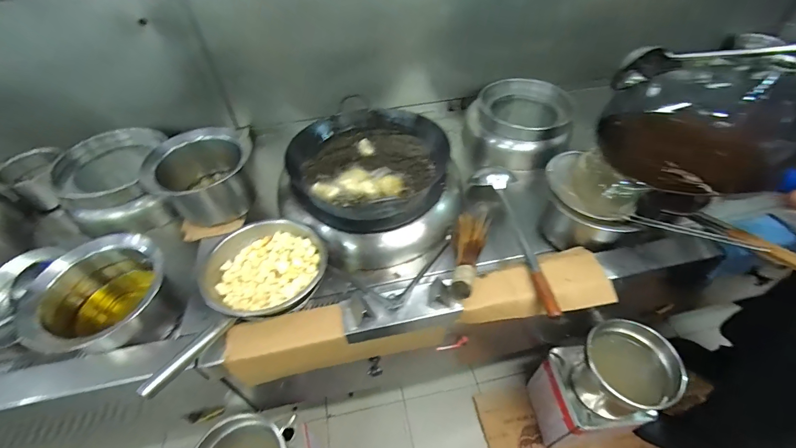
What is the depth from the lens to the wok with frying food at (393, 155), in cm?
99.2
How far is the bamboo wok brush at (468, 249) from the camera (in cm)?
89.7
